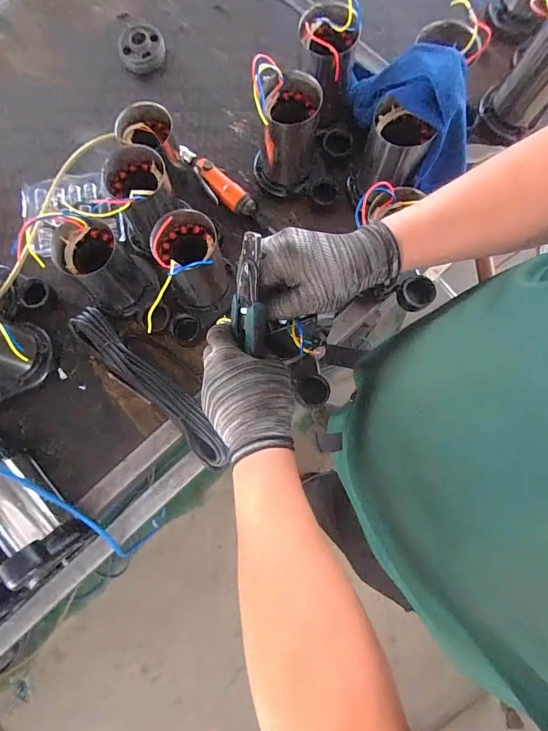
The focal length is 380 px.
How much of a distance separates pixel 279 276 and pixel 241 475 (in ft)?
0.626

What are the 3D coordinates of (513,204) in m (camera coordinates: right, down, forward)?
(0.214, -0.145, 0.367)

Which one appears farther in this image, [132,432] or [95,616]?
[95,616]

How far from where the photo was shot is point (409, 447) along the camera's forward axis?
1.012 feet

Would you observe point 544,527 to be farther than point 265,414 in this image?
No

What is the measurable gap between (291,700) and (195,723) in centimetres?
145.2

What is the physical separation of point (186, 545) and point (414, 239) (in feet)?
4.326

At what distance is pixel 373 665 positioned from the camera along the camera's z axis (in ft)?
0.773

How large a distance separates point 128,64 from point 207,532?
53.91 inches

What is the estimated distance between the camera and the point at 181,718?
123.3 centimetres

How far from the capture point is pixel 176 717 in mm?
1240

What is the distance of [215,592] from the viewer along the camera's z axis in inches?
51.07

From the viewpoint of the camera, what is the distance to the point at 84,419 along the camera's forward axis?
648mm

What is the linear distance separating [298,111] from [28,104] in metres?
0.582

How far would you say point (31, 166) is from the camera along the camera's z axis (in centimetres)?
74.5

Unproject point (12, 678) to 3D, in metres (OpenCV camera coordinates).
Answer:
(-0.880, 1.054, 1.196)

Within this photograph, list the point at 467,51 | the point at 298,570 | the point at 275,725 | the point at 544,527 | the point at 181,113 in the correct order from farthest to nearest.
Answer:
1. the point at 181,113
2. the point at 467,51
3. the point at 298,570
4. the point at 275,725
5. the point at 544,527

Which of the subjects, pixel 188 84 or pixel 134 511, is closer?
pixel 134 511

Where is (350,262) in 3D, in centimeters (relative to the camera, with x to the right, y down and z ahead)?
(7.2, -9.7, 37.4)

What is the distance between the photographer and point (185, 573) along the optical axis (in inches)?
51.39

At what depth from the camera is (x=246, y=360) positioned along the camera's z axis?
0.379m

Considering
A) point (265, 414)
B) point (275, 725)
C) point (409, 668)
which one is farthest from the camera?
point (409, 668)

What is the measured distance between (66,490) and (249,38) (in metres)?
0.930
